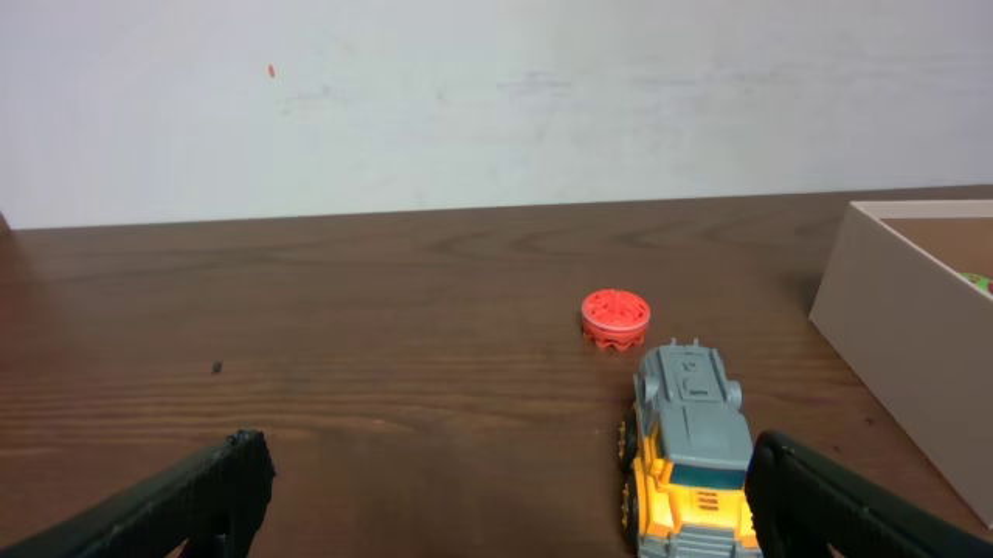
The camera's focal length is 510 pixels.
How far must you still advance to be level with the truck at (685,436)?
10.1 cm.
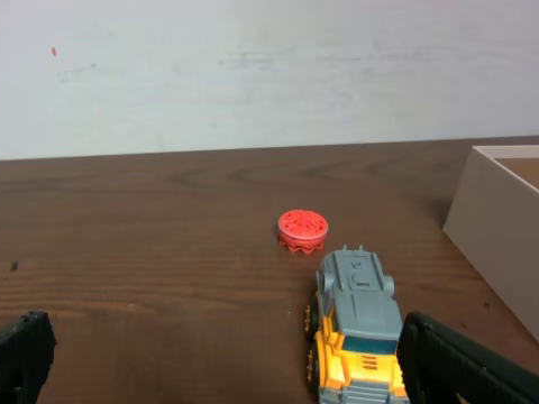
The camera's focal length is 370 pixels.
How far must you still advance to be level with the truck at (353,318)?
9.9 cm.
